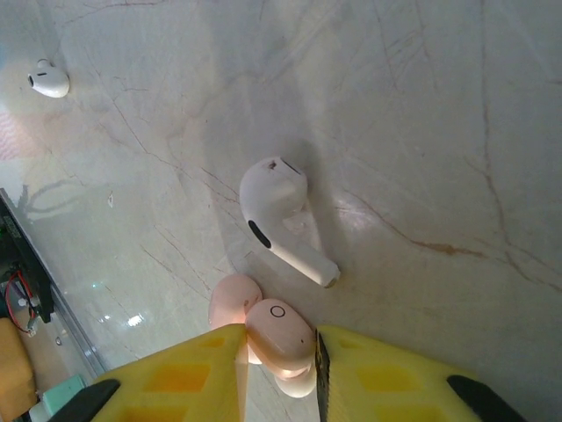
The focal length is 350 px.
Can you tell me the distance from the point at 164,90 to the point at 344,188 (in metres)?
0.074

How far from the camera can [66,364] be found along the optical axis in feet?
1.288

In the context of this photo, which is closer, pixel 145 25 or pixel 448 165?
pixel 448 165

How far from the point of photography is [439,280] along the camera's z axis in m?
0.066

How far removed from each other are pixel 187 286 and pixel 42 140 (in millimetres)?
174

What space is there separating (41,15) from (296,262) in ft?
0.631

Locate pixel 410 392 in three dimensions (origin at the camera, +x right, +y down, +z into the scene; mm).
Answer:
(23, 31, 59)

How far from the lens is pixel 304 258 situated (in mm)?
79

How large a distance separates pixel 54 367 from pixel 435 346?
55.7 cm

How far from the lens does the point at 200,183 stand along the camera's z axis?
0.114m

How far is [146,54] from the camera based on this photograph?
11.7 centimetres

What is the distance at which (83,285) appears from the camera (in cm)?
25.5

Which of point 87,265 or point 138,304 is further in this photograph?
point 87,265

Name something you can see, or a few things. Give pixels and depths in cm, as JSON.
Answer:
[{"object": "white stemmed earbud", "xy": [279, 215], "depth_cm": 7.9}, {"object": "pale marbled table", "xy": [439, 105], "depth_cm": 5.9}, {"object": "small pink plastic earbud", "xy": [279, 332], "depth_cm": 9.1}]

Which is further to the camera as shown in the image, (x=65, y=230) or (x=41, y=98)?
(x=65, y=230)

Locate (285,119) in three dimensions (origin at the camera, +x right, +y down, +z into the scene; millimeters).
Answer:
(2, -22, 82)

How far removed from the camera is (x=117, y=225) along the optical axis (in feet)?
0.579

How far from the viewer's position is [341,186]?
0.251 feet
